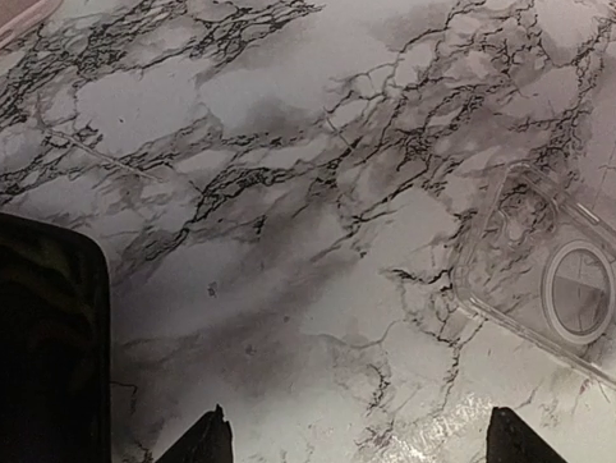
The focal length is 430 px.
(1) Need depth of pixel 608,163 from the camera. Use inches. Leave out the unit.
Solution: 8.3
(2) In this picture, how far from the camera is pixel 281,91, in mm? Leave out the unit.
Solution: 186
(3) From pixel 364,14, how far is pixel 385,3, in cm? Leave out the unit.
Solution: 1.6
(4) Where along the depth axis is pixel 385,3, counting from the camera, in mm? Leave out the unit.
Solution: 204
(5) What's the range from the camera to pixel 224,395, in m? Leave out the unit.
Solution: 0.161
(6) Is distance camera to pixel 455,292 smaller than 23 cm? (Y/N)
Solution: Y
